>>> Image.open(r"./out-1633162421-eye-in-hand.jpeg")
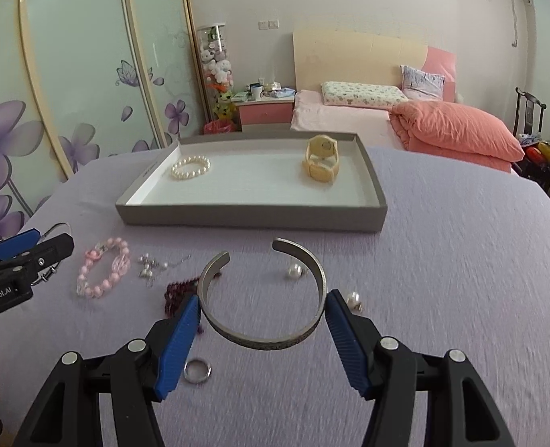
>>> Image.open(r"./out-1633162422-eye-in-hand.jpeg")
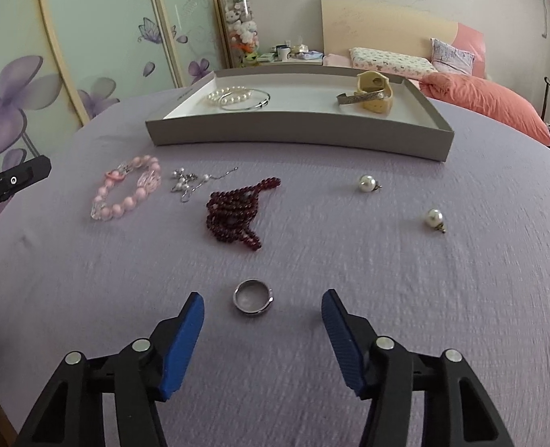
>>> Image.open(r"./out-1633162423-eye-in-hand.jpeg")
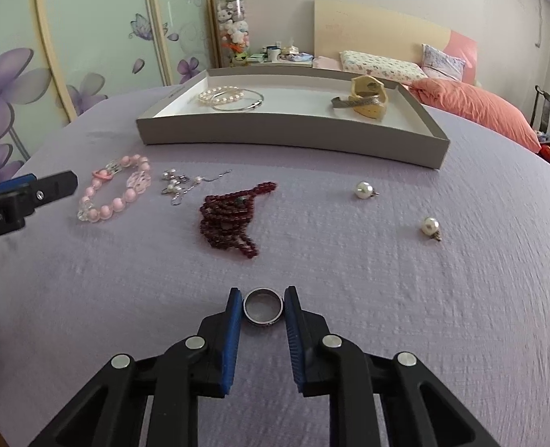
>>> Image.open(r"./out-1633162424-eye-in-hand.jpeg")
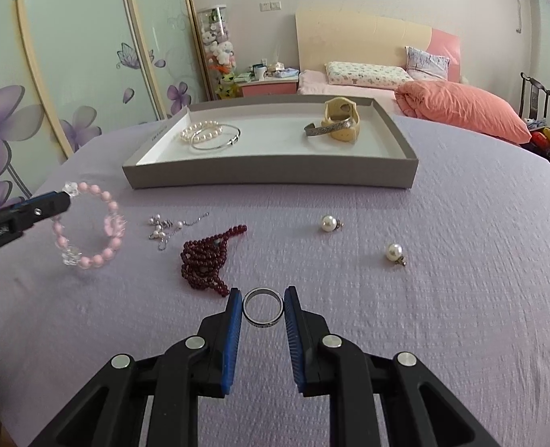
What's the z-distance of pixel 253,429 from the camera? 0.101 metres.
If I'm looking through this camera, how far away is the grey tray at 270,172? 0.238 metres.
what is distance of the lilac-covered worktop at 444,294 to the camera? 0.146 metres.
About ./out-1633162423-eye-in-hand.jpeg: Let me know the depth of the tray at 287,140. 0.223 metres.
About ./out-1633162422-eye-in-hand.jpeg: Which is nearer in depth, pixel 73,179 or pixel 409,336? Pixel 409,336.
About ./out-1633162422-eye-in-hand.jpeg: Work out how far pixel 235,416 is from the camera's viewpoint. 0.089 metres.
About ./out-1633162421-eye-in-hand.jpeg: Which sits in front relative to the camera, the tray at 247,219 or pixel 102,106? The tray at 247,219.
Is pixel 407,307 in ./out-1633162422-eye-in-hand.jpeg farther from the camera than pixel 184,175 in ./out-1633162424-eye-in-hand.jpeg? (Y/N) N.
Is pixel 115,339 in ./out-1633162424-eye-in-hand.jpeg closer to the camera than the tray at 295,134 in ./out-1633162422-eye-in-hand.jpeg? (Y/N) Y.
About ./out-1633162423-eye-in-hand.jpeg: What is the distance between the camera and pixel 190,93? 0.327 metres.
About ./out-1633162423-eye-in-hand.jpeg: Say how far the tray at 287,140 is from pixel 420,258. 0.154 metres.
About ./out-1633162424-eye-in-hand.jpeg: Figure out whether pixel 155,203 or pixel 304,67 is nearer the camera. Pixel 155,203.
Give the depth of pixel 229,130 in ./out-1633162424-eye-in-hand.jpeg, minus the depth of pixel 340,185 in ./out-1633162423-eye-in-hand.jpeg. 0.165 metres.
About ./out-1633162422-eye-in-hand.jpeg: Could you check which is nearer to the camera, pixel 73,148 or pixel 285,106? Pixel 285,106.
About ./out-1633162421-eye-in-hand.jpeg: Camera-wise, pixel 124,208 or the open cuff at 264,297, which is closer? The open cuff at 264,297.
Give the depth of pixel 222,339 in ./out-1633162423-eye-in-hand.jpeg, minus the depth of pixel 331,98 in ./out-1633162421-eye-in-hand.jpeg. -1.488 metres.
